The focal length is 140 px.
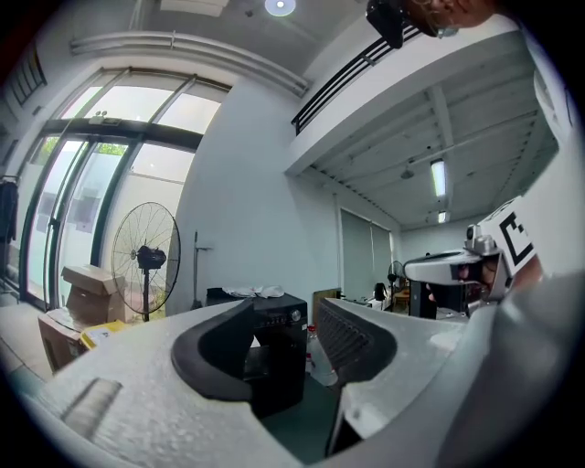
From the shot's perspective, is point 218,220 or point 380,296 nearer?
point 218,220

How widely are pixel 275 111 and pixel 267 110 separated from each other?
186 mm

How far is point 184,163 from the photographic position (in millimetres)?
1536

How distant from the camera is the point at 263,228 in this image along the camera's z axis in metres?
1.611

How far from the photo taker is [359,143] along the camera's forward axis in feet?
5.364

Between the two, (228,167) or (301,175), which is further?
(301,175)

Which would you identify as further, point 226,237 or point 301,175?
point 301,175

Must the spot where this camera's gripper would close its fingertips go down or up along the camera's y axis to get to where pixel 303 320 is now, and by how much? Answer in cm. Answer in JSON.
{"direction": "down", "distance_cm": 50.6}

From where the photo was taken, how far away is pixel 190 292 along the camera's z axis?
3.488 feet

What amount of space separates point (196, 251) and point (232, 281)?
0.463 meters

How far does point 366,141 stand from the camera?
5.139 ft

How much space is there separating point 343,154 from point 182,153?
7.838 ft

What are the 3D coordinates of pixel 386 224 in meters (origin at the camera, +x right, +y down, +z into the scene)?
(3.146, -0.243, 3.986)

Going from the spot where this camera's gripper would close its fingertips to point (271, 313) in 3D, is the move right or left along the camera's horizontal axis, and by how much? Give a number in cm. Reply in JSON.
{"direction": "left", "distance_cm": 11.2}

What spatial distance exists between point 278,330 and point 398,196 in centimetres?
374.6

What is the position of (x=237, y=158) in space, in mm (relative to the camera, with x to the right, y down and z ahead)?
(-674, -937, 1580)

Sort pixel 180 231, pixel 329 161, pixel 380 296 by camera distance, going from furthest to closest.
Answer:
pixel 380 296 > pixel 329 161 > pixel 180 231

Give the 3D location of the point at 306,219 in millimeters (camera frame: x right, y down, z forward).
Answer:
(244, -177, 2013)

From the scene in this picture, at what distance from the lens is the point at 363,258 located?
3.043 meters

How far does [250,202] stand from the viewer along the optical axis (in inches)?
62.40

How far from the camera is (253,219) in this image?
1.563 metres

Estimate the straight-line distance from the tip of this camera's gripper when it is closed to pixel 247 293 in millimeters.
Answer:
934

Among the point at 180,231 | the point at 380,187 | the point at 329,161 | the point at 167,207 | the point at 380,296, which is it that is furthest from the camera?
the point at 380,296

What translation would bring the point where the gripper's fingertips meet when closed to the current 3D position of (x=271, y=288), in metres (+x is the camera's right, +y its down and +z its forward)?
(-0.144, 0.351, 0.829)

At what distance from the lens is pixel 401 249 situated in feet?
15.086

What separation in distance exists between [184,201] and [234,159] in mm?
806

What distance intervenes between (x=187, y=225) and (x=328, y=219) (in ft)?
6.580
